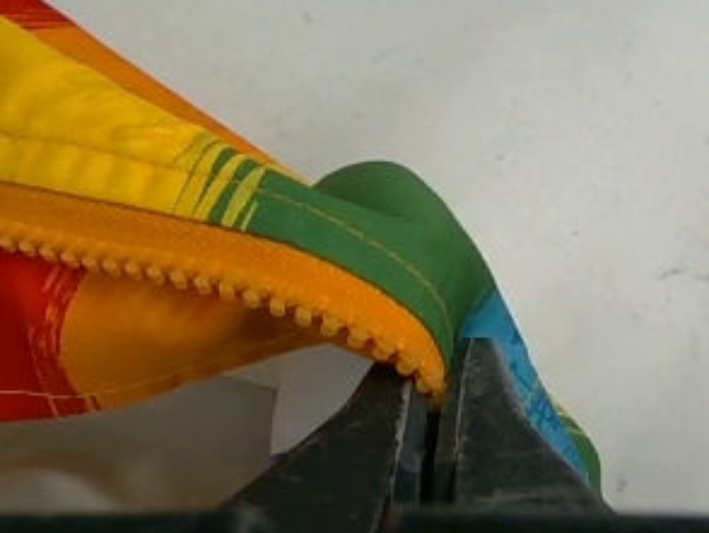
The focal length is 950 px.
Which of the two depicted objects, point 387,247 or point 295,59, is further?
point 295,59

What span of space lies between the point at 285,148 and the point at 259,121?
0.039 ft

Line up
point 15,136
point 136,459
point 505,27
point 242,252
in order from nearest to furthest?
1. point 242,252
2. point 15,136
3. point 136,459
4. point 505,27

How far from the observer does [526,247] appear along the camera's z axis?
361 mm

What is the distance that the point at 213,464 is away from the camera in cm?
24.2

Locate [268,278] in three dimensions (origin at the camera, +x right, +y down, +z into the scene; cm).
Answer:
(-1.0, 0.1, 12.1)

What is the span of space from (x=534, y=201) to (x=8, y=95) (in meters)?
0.254

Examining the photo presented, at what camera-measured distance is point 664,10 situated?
0.462 m

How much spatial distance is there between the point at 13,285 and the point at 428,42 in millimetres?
238

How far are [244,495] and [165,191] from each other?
0.055 meters

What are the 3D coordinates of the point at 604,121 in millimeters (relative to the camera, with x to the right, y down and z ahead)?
(111, -64, 409)

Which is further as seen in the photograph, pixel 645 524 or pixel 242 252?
pixel 242 252

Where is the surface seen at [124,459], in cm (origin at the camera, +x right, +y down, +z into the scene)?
(-5.3, 4.5, 23.1)

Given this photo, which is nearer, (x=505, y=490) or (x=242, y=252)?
(x=505, y=490)

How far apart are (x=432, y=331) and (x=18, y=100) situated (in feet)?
0.235

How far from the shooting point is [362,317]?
0.386 feet

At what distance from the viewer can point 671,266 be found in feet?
1.331

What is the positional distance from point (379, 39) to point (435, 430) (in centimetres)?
26.4

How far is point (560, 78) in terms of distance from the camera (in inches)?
15.83

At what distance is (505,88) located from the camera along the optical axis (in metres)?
0.380

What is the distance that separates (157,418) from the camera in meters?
0.239

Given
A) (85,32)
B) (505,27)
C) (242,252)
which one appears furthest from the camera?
(505,27)

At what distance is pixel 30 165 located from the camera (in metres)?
0.142
